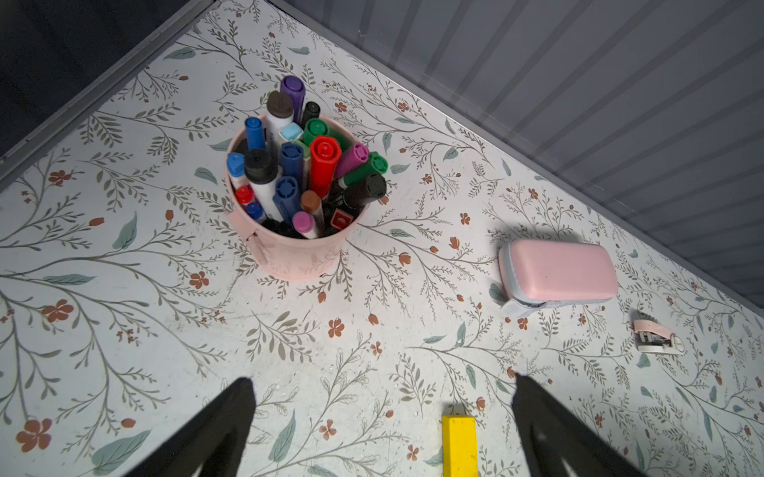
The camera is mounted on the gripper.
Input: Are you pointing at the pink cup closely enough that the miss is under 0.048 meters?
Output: no
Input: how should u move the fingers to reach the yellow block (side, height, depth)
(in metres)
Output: right by 0.073, down by 0.179 and forward by 0.081
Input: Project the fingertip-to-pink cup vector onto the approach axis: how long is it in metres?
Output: 0.101
